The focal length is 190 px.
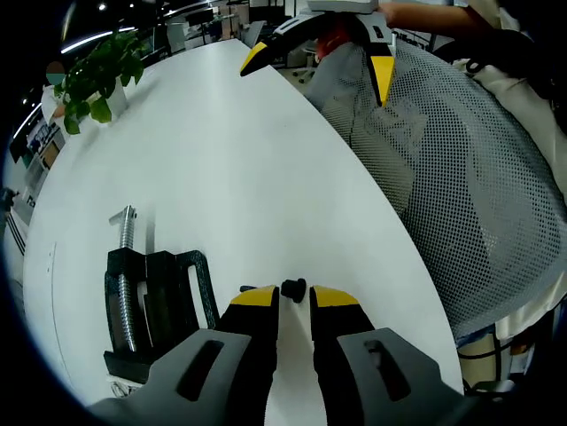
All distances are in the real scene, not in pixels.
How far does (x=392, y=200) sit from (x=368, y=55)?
0.162 metres

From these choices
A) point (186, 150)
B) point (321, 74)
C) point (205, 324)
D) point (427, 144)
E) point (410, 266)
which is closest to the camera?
point (205, 324)

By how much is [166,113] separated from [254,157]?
0.270 m

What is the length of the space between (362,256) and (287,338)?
9.0cm

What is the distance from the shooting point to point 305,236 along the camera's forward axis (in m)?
0.157

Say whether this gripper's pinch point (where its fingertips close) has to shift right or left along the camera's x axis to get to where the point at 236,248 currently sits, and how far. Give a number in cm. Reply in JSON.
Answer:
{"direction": "left", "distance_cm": 4.8}

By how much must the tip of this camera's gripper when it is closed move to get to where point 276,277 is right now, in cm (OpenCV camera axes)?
(-1.4, -0.3, 2.2)

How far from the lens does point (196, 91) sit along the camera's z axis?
1.120 ft

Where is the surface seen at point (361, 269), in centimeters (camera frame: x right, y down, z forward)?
(5.9, 5.2, 14.0)

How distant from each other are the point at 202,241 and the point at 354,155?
19.2 centimetres

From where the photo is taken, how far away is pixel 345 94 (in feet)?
0.791

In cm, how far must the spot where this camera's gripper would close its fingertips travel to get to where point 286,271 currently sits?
2.7

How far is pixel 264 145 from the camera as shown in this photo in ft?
0.723

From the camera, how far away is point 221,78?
1.244 feet

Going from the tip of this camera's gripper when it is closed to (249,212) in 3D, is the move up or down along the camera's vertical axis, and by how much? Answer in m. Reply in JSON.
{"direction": "up", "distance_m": 0.052}

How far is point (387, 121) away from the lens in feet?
0.651

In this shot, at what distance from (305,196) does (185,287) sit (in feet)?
0.447

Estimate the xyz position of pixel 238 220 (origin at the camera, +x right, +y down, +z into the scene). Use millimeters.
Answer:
(-46, 13, 164)

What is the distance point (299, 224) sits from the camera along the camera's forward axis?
0.534 feet

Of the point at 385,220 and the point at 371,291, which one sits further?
the point at 385,220

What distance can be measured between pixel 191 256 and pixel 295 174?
129 mm

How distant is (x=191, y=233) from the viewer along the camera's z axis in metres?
0.156

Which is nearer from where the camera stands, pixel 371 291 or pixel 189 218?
pixel 371 291

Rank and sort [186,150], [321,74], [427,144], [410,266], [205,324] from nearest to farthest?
[205,324] < [410,266] < [427,144] < [186,150] < [321,74]

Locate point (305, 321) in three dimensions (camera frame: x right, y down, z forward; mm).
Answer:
(11, 85, 119)

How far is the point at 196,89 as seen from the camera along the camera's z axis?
35.2 centimetres

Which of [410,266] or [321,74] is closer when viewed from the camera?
[410,266]
